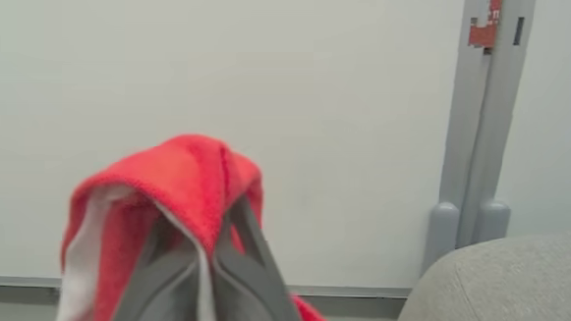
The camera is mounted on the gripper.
checking depth order, the spot at pixel (339,225) or the spot at pixel (548,247) nearer the camera?
=> the spot at pixel (548,247)
The spot at pixel (28,306) is how far from the camera?
=> 84.3 centimetres
In this picture, how far from the camera is the spot at pixel (419,7)?
=> 64.5 centimetres
What depth does the camera see the spot at pixel (218,76) at?
=> 66.6 centimetres
does the spot at pixel (140,22) sit further than 50 centimetres away from the lens
(Y/N)
=> Y
What depth would a depth sensor at the camera report for the spot at pixel (344,294)?
=> 81.7 centimetres
